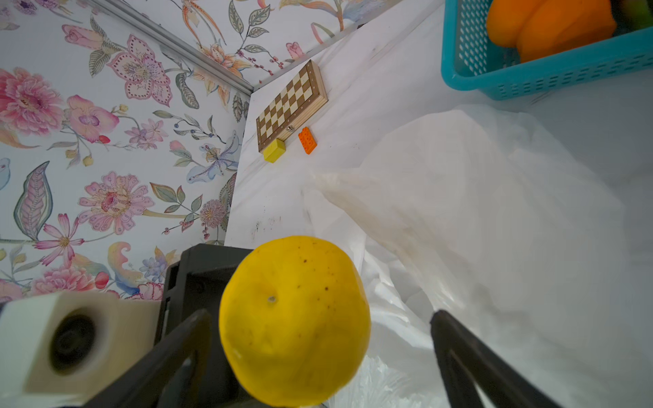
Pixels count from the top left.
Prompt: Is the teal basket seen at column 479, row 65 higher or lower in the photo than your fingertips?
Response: higher

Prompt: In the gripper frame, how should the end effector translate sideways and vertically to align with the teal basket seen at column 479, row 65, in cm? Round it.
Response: 22 cm to the right / 9 cm up

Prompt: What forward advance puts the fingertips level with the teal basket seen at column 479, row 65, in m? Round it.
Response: 0.27 m

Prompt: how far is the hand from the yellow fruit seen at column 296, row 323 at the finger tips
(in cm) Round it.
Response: 1 cm

